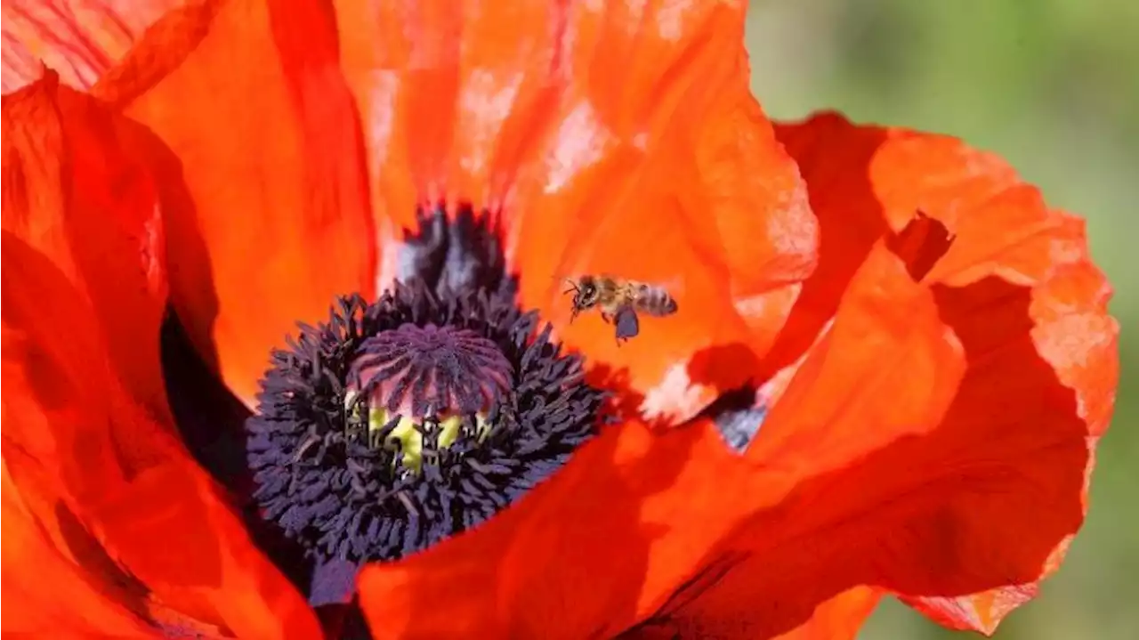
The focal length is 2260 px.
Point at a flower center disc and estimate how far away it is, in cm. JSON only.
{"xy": [410, 422], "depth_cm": 24.9}
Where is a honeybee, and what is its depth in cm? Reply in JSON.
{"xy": [619, 301], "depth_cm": 26.2}
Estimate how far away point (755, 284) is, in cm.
25.2
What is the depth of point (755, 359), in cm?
26.1
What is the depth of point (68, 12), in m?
0.254
